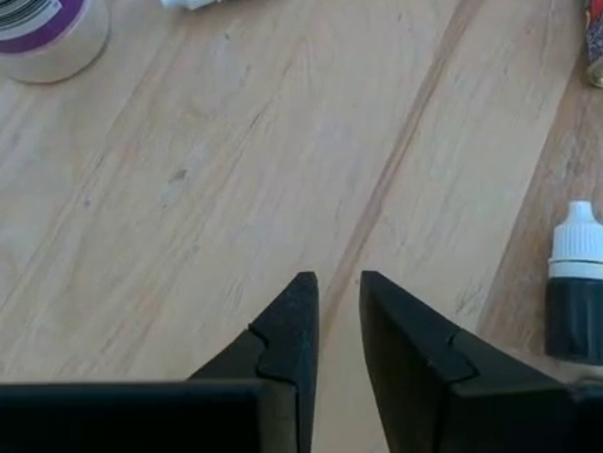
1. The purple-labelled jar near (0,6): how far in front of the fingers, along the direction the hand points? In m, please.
~0.040 m.
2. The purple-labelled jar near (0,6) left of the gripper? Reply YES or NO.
YES.
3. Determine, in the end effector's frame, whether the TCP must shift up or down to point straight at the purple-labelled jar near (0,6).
Up.
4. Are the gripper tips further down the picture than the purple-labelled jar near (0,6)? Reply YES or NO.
YES.
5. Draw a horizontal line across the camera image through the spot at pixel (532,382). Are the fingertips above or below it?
Above.
